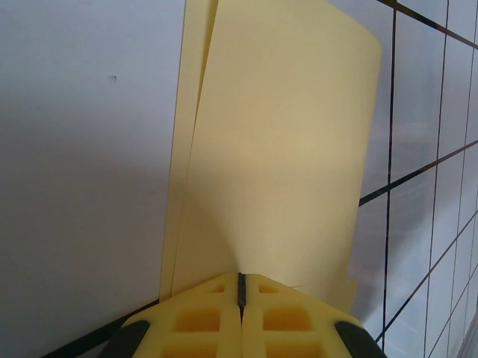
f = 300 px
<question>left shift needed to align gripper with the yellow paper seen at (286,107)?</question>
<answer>No</answer>
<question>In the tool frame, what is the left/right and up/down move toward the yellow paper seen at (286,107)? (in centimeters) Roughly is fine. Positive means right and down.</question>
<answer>2, -5</answer>
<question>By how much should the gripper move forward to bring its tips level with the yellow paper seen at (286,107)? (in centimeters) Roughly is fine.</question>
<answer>4</answer>
